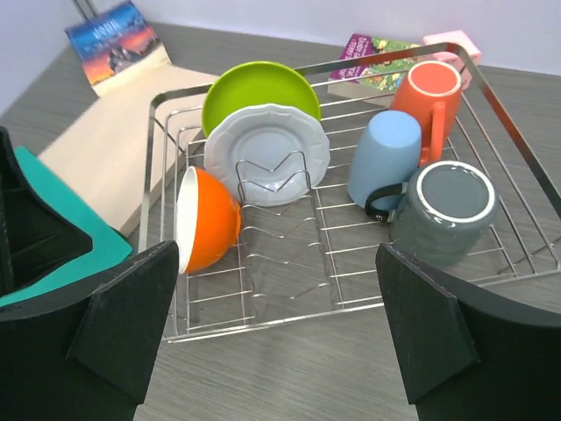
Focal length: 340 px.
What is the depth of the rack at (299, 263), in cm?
41.4
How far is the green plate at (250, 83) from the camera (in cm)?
40.0
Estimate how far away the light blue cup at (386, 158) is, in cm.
35.2
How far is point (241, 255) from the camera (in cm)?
43.4
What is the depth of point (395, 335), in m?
0.124
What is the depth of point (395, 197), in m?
0.374
